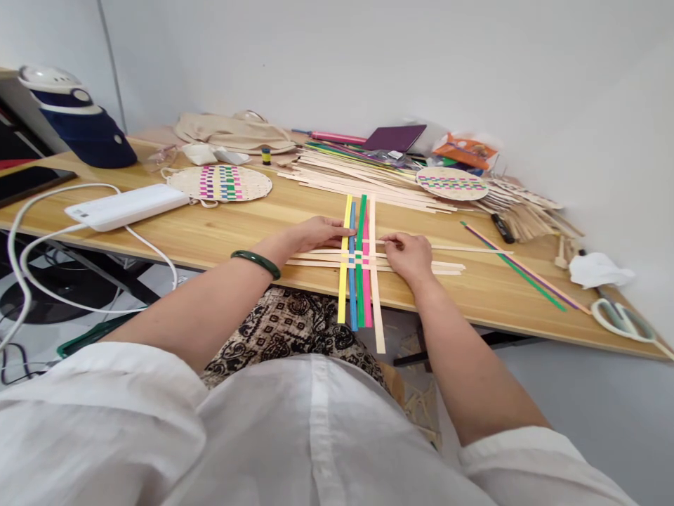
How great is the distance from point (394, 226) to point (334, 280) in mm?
239

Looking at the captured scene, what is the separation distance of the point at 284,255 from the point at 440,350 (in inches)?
9.73

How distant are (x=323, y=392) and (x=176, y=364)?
219mm

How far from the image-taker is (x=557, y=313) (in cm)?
37.1

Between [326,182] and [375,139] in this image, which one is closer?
[326,182]

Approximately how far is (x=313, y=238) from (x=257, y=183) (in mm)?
288

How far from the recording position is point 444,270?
1.309ft

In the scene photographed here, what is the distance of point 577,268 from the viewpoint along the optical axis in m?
0.436

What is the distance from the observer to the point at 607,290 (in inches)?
17.12

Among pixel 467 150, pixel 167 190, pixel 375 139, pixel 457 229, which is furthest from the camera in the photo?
pixel 375 139

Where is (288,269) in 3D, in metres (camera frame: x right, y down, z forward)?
(-0.076, 0.033, 0.349)

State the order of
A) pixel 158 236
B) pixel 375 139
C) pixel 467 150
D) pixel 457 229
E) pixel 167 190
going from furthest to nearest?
pixel 375 139 > pixel 467 150 > pixel 457 229 > pixel 167 190 > pixel 158 236

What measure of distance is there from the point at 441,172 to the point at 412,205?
19.4 centimetres

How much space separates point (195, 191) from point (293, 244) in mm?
287

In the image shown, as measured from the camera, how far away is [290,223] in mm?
417

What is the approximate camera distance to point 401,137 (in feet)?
2.199

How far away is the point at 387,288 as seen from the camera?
0.355 metres

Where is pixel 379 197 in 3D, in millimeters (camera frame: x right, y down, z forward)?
(105, -180, 542)

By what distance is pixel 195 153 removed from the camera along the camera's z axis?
19.09 inches

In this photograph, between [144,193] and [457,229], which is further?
[457,229]

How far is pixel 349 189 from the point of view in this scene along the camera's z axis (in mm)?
538

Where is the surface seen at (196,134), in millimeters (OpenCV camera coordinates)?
(-393, -439, 622)
